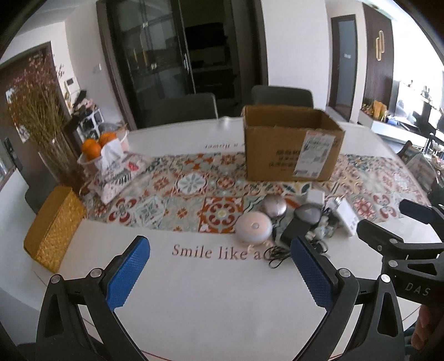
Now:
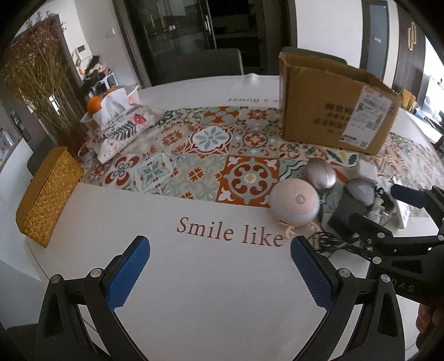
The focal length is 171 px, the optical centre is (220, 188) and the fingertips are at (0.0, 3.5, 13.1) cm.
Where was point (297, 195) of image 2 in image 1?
[253, 223]
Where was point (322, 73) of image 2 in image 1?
[271, 129]
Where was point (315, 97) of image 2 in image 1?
[267, 148]
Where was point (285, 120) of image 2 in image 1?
[247, 166]
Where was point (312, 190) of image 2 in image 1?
[265, 219]
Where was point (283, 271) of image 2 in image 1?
[249, 276]
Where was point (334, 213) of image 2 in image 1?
[283, 233]
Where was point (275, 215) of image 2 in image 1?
[239, 238]
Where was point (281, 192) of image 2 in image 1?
[242, 222]
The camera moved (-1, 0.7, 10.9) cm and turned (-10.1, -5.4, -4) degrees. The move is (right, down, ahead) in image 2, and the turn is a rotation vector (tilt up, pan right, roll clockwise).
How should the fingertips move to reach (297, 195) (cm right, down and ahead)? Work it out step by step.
Same point in image 1: (253, 223)
Lens distortion: too large to triangulate
Depth ≈ 20.6 cm
Right of the camera ≈ 10.1 cm
Down from the camera ≈ 0.8 cm
From the fingertips = (right, down, depth) - fingertips = (10.1, 0.8, 20.6) - (0.0, 3.5, 13.1) = (10.1, -2.7, 7.5) cm
Between the fingers? no
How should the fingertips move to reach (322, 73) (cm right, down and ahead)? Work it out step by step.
Same point in image 1: (271, 129)
Lens distortion: too large to triangulate
Depth ≈ 18.1 cm
Right of the camera ≈ 15.7 cm
Down from the camera ≈ -17.7 cm
From the fingertips = (right, down, depth) - fingertips = (15.7, -17.7, 18.1) - (0.0, 3.5, 13.1) = (15.7, -21.2, 5.0) cm
Between the fingers? no
